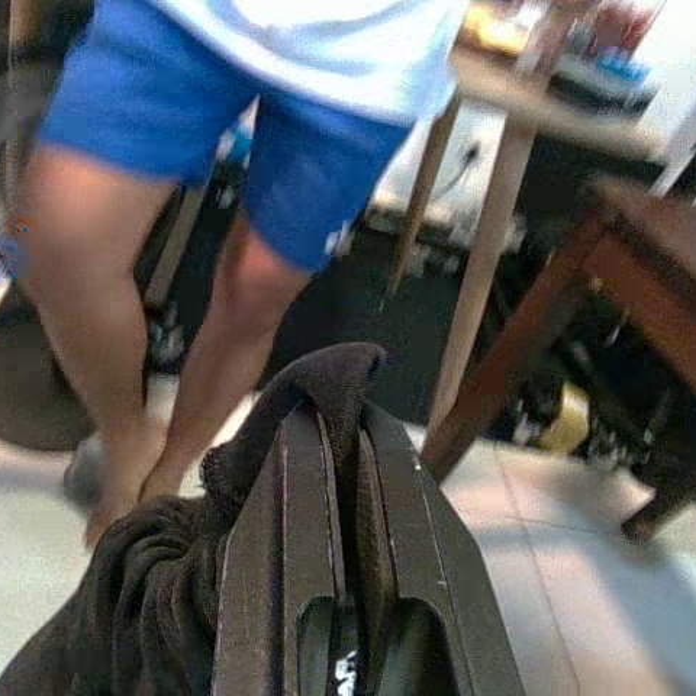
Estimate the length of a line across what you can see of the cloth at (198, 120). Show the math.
True size ≈ 31.9 cm
Edge pixels: (69, 56), (365, 203)
Apparent size = √((365 - 69)² + (203 - 56)²) = 330 px
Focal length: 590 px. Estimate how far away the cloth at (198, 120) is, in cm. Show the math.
Distance = focal length · true size / apparent size = 590 · 31.9 / 330 = 57.0 cm
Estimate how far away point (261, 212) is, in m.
0.64
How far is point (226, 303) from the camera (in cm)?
72.2
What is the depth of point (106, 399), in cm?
70.7
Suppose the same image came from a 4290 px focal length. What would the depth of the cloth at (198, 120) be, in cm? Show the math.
Distance = focal length · true size / apparent size = 4290 · 31.9 / 330 = 414.7 cm
